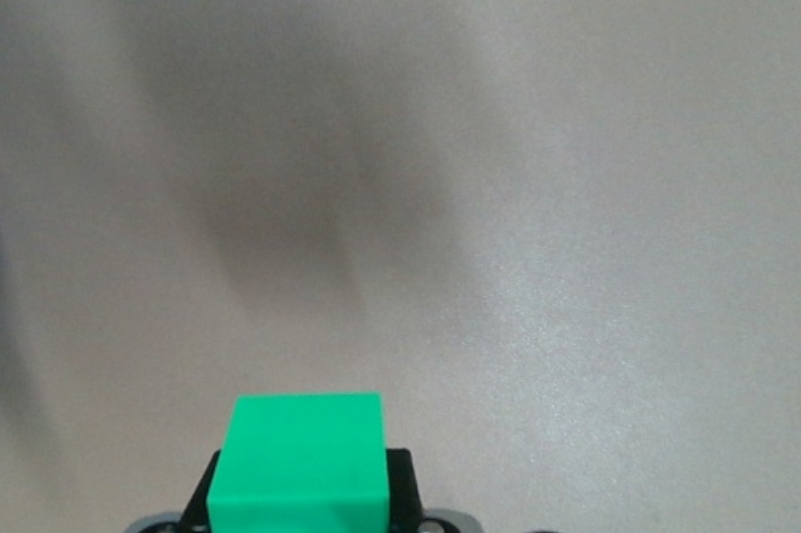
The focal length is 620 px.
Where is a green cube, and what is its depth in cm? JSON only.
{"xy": [301, 529], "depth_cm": 11.3}
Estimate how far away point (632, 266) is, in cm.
23.5
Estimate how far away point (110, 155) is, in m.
0.255
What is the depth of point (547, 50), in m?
0.227
